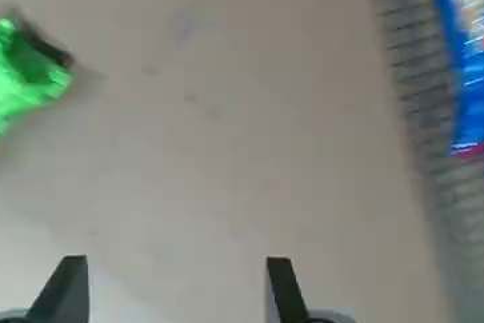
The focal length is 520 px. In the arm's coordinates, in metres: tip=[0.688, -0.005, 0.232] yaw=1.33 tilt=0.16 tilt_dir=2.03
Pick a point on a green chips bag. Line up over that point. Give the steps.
Green chips bag: pixel (16, 74)
Where the gripper would land: (159, 167)
Gap right in the picture: about -0.092 m
Gap up in the picture: about 0.067 m
Picture right, in the arm's axes = (cos(yaw), sin(yaw)) = (cos(1.33), sin(1.33)) = (0.238, 0.971)
Picture up, in the arm's axes = (-sin(yaw), cos(yaw)) = (-0.971, 0.238)
Move = gap right * picture right + gap up * picture up = -0.092 * (0.238, 0.971) + 0.067 * (-0.971, 0.238) = (-0.087, -0.073) m
Target = tip + move = (0.688, -0.005) + (-0.087, -0.073) = (0.601, -0.078) m
Distance to move = sqrt((-0.087)^2 + (-0.073)^2) = 0.114 m
Lined up to begin with (within 0.02 m)? 0.114 >= 0.02, so no
